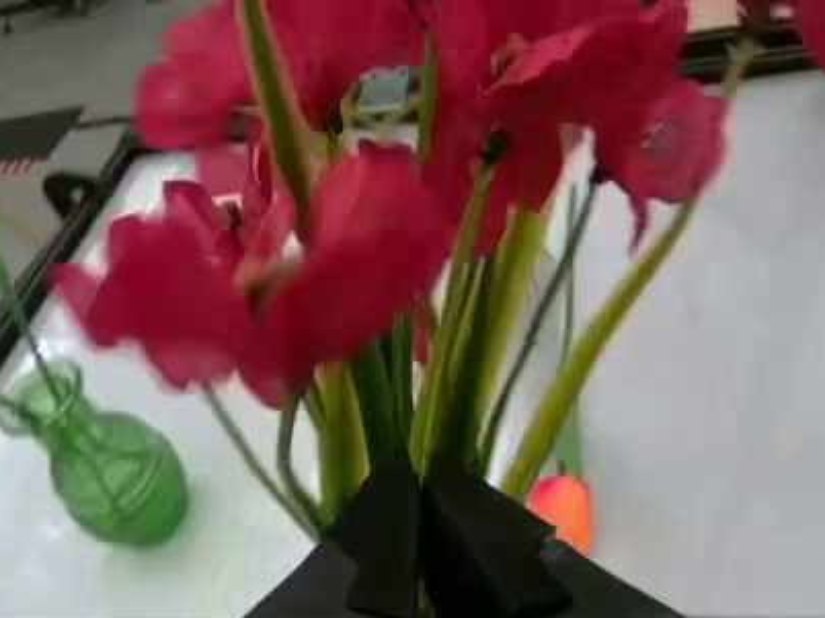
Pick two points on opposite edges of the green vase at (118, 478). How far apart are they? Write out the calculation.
True span ~ 13.5 cm
Edge pixels: (11, 391), (178, 527)
Span in pixels = sqrt((178 - 11)**2 + (527 - 391)**2) = 215 px
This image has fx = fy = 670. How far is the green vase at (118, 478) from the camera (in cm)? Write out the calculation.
Distance = focal length * true span / span in pixels = 670 * 13.5 / 215 = 42.1 cm
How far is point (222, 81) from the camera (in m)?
0.112
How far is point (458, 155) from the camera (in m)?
0.108
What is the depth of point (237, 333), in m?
0.103
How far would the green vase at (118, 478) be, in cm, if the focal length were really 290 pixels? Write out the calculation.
Distance = focal length * true span / span in pixels = 290 * 13.5 / 215 = 18.2 cm
